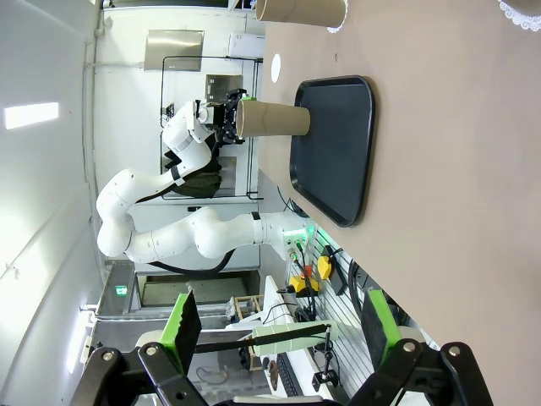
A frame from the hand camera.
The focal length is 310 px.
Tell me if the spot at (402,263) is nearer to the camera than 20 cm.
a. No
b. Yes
a
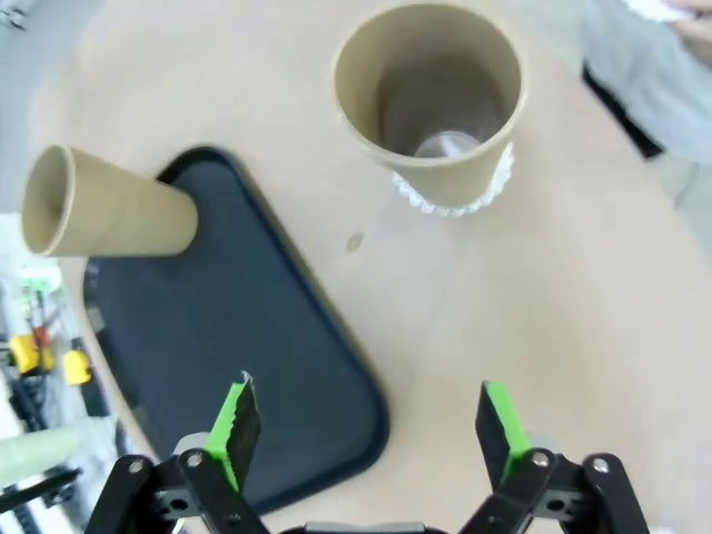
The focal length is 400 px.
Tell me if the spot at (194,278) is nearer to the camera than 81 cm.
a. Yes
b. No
a
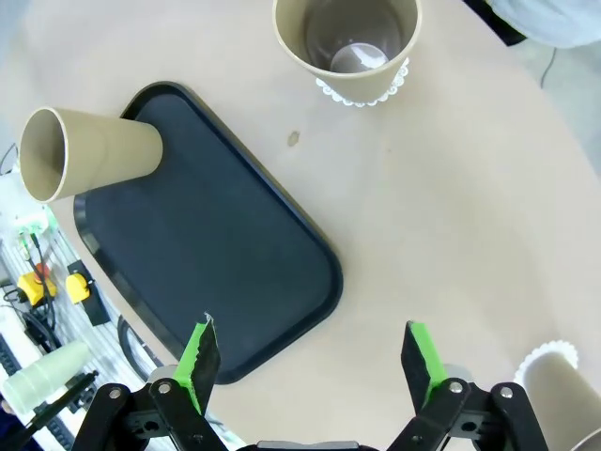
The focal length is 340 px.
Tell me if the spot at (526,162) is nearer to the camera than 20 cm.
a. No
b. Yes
a
